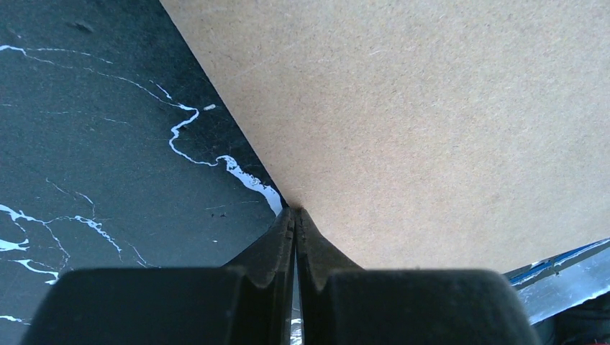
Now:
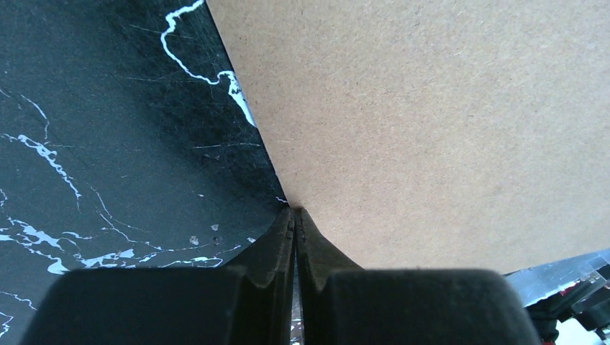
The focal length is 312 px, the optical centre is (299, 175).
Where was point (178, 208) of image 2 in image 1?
[198, 251]
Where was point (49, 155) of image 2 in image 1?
[96, 226]
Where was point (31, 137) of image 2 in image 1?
[83, 216]
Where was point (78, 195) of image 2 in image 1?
[119, 250]
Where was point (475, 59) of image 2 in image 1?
[441, 118]
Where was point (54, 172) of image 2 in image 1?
[101, 237]
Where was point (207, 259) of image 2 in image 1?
hidden
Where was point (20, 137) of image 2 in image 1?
[76, 217]
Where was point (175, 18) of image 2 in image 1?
[178, 129]
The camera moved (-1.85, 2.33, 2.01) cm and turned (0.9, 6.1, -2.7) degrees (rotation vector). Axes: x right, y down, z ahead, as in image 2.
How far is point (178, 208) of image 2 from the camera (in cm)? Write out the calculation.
Same point in image 1: (198, 251)
Lens distortion: small
Corrected for the turn = (198, 251) rotated by (-0.9, -6.1, 2.7) degrees = (156, 254)
Shift in y = 254 - 208 = 46 px
Pixels from centre = 254 - 175 = 79 px
Depth = (focal length * move down - pixels from centre * move ahead) / shift = (312 * 2.33 - 79 * 2.01) / 46 = (726.96 - 158.79) / 46 = 568.17 / 46 = 12.4 cm
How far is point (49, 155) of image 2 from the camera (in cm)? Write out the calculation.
Same point in image 1: (96, 226)
Lens distortion: small
Corrected for the turn = (96, 226) rotated by (-0.9, -6.1, 2.7) degrees = (42, 224)
Shift in y = 224 - 155 = 69 px
Pixels from centre = 224 - 175 = 49 px
Depth = (focal length * move down - pixels from centre * move ahead) / shift = (312 * 2.33 - 49 * 2.01) / 69 = (726.96 - 98.49) / 69 = 628.47 / 69 = 9.1 cm
